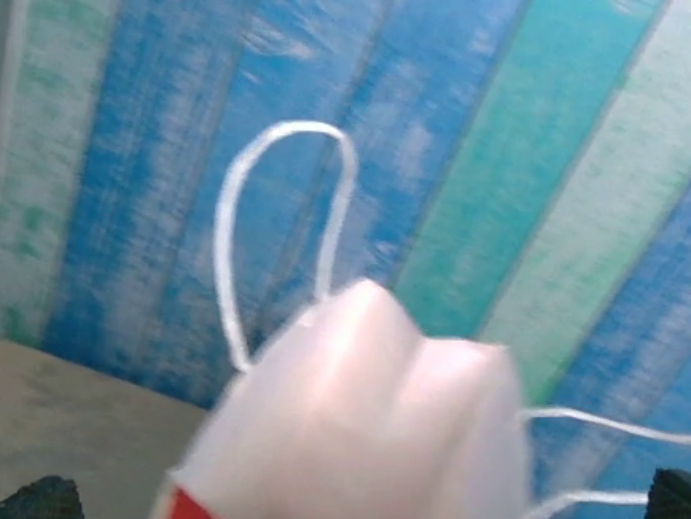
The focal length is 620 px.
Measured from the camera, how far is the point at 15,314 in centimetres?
59.2

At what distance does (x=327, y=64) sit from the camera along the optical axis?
1.620ft

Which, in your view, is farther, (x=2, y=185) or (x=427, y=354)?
(x=2, y=185)

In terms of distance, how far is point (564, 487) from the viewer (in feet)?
2.086

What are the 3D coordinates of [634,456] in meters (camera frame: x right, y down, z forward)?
(0.295, 0.200, 0.616)

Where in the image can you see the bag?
(355,449)

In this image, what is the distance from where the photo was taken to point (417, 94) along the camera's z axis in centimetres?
49.9

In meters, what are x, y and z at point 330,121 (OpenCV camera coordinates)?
(-0.012, -0.111, 0.510)

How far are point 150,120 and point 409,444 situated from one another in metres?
0.335

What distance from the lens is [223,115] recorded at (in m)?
0.513

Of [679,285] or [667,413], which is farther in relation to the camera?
[667,413]

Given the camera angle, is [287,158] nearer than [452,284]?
Yes

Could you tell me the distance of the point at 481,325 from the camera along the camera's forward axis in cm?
57.3

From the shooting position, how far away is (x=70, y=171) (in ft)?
1.759

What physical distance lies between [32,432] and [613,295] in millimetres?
511

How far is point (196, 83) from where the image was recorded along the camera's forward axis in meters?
0.504

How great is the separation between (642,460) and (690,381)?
100mm

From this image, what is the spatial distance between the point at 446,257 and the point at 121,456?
0.325 metres
